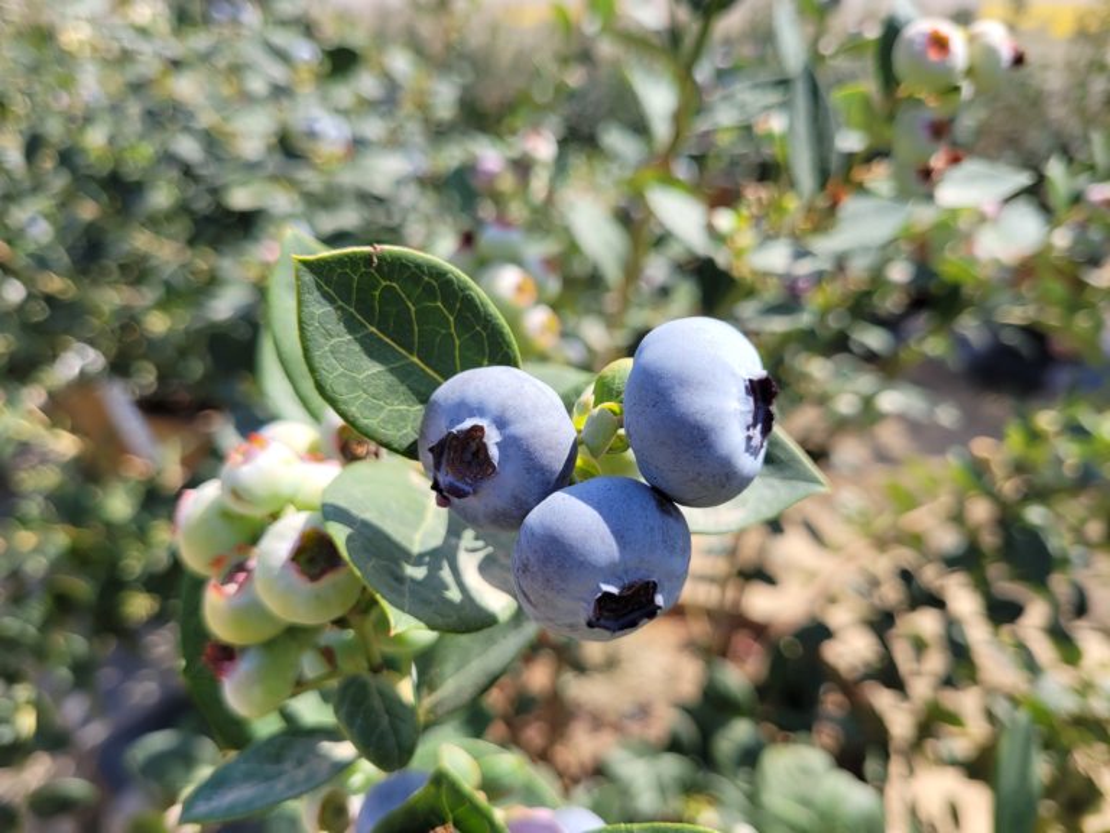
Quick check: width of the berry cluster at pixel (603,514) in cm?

Looks like 2.8 centimetres.

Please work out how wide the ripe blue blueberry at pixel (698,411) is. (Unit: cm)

My estimate is 1.6 centimetres.

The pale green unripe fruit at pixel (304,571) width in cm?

Around 0.9 centimetres, I'd say.

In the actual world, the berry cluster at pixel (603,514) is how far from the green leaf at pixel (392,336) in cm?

My estimate is 2.9 centimetres.

